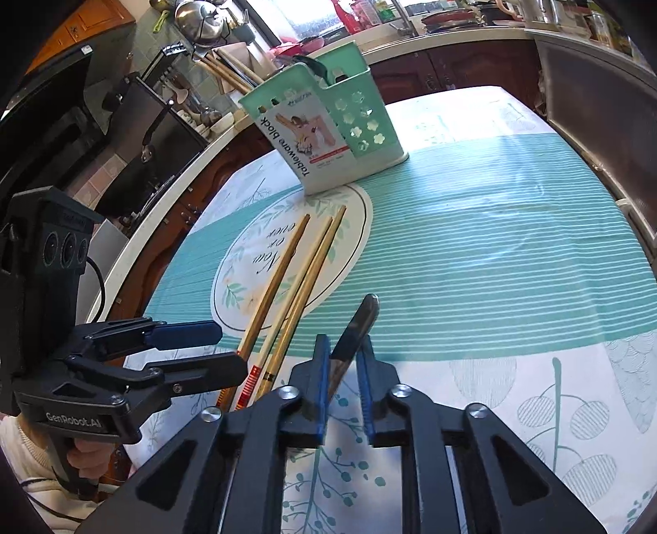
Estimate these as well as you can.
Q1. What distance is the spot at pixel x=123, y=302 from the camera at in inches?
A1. 15.9

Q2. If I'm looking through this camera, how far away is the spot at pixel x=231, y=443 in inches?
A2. 2.5

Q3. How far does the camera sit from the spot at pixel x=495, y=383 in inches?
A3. 3.9

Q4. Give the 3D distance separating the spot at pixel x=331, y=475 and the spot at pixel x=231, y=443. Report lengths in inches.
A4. 2.9

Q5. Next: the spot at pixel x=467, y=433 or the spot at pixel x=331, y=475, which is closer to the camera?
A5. spot at pixel x=467, y=433

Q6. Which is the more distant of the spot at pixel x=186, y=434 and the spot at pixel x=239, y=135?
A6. spot at pixel x=239, y=135

